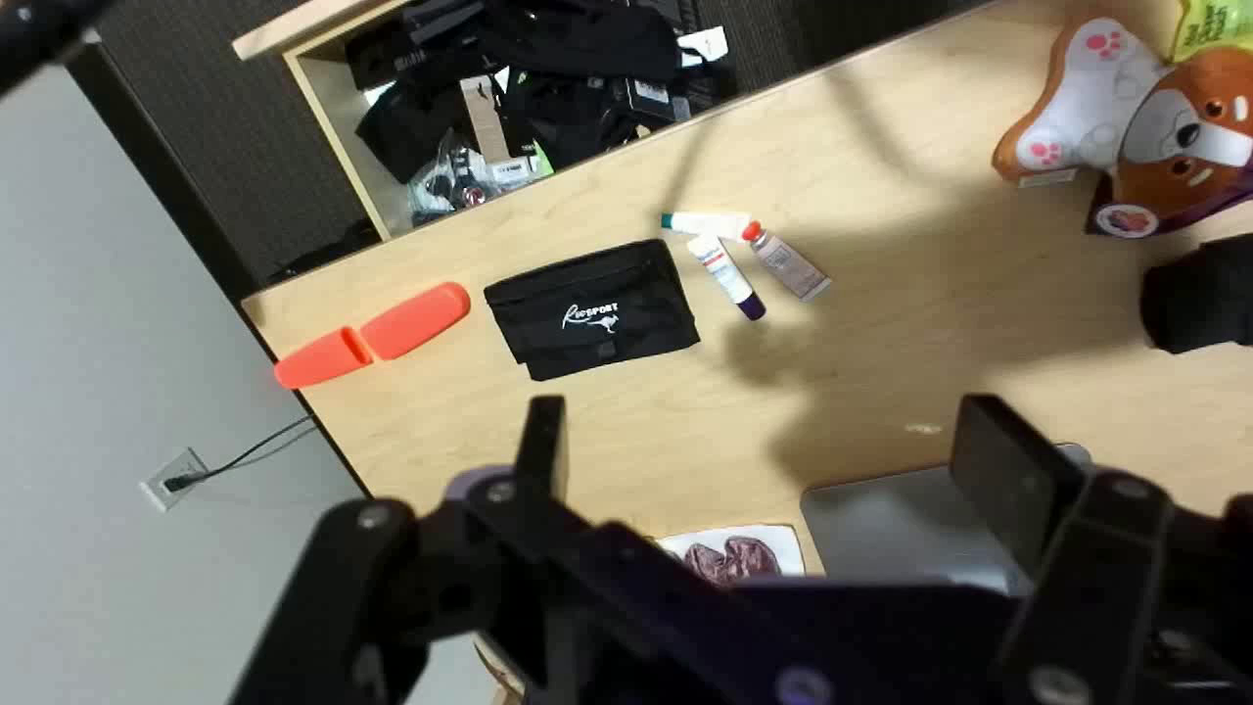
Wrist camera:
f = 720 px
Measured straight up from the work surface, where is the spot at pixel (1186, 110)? around 5.5 cm
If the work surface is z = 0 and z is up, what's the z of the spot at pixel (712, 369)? around 0.0 cm
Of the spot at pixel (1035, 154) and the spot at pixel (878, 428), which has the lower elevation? the spot at pixel (878, 428)
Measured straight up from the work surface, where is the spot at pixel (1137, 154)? around 5.8 cm
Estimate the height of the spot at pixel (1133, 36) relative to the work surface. around 1.9 cm
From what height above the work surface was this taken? around 55.2 cm
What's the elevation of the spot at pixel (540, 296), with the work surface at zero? around 2.2 cm
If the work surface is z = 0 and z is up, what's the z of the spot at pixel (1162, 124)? around 5.7 cm
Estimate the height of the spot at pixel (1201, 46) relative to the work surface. around 1.7 cm
